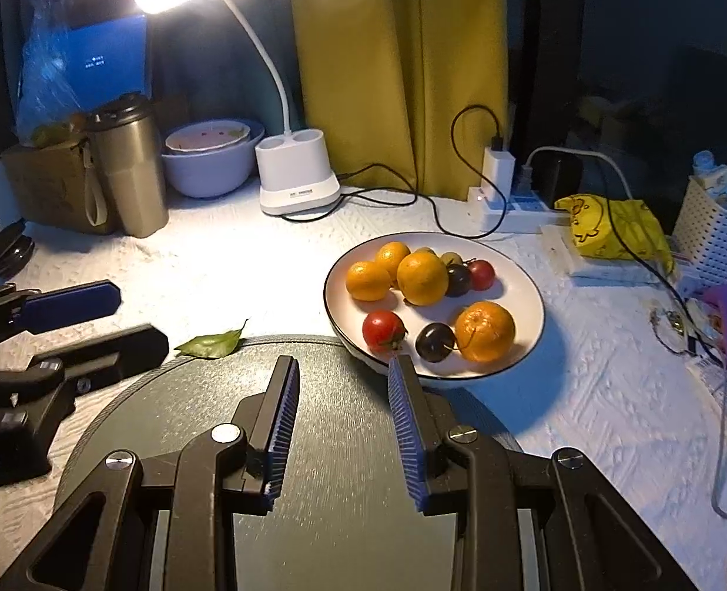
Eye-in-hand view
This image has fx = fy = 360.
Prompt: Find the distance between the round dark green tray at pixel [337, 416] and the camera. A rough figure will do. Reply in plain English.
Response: The round dark green tray at pixel [337, 416] sits about 23 centimetres away.

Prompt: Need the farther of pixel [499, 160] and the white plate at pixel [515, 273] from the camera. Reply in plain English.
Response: My answer is pixel [499, 160].

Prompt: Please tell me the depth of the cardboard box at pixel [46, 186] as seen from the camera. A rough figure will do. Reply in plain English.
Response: About 34 centimetres.

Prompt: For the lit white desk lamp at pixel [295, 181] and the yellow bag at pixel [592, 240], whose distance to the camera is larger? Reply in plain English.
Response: The farther one is the lit white desk lamp.

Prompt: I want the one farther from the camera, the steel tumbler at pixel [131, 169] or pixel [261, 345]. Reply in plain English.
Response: The steel tumbler at pixel [131, 169], I'd say.

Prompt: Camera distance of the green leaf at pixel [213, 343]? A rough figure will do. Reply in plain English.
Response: Roughly 27 centimetres from the viewpoint.

